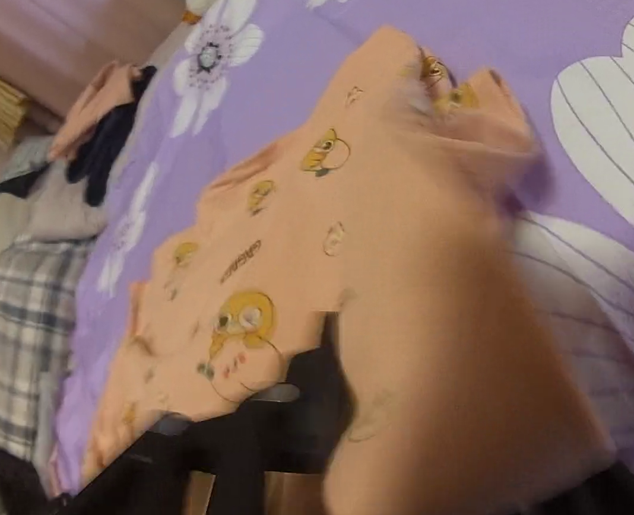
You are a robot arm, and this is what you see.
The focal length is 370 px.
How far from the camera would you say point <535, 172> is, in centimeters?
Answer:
10.0cm
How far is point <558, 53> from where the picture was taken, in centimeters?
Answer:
10.4cm
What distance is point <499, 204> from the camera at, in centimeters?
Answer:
10.2cm
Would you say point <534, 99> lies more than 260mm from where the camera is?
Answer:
No
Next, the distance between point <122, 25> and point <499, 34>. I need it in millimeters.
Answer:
1508mm
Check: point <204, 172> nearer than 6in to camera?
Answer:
No
